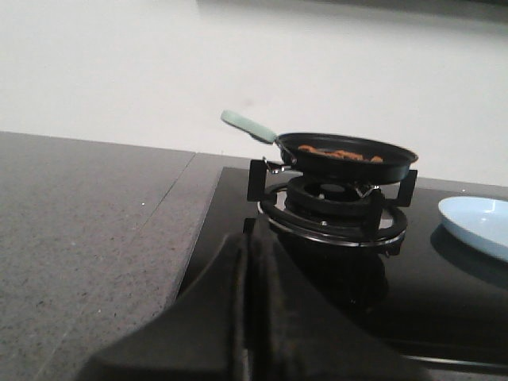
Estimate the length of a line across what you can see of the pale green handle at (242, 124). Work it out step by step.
Actual size: about 6.1 cm
Endpoints: (221, 114), (274, 140)
Size in pixels = sqrt((274 - 221)^2 + (140 - 114)^2) = 59 px
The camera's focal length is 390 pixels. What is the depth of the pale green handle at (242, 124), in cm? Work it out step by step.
Depth = focal length * actual size / size in pixels = 390 * 6.1 / 59 = 40.3 cm
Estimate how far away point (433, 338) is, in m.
0.272
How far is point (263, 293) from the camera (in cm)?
9.1
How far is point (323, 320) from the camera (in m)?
0.072
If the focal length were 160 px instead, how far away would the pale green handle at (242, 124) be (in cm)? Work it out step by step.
Depth = focal length * actual size / size in pixels = 160 * 6.1 / 59 = 16.5 cm
